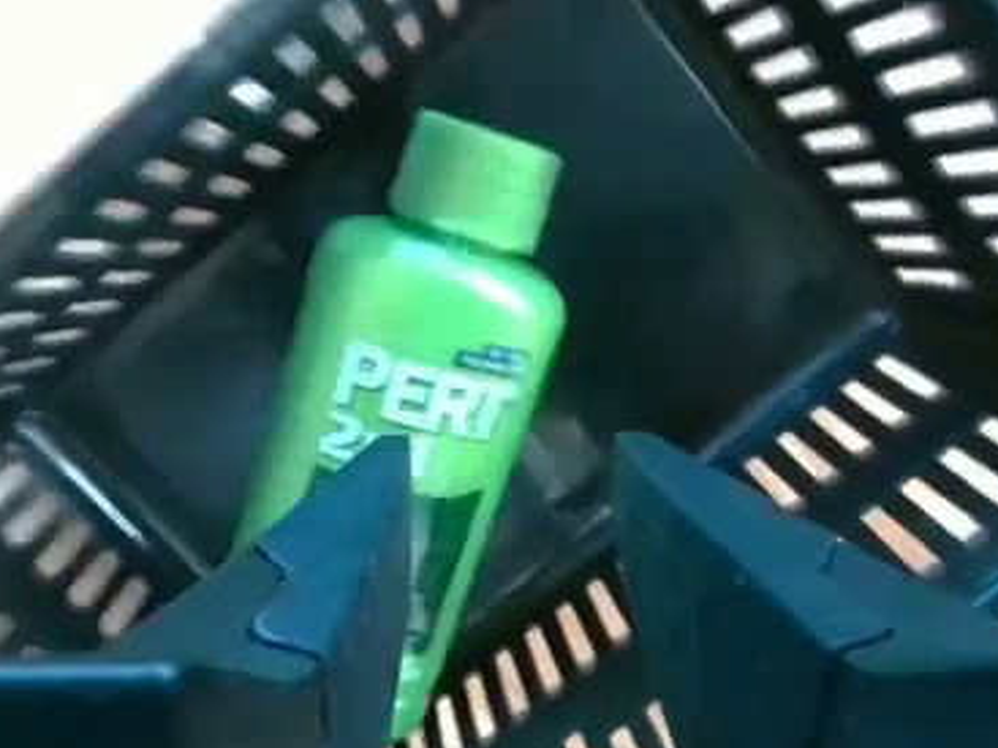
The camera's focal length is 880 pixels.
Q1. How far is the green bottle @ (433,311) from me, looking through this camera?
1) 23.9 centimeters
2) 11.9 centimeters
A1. 2) 11.9 centimeters

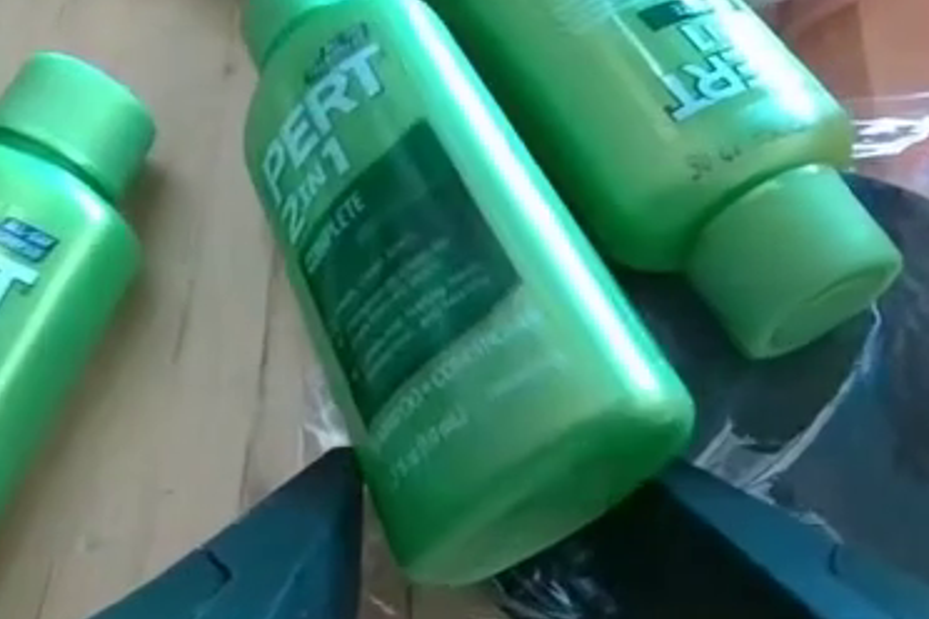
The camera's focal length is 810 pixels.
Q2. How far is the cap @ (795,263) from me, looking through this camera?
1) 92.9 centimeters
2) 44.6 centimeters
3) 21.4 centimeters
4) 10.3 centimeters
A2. 4) 10.3 centimeters

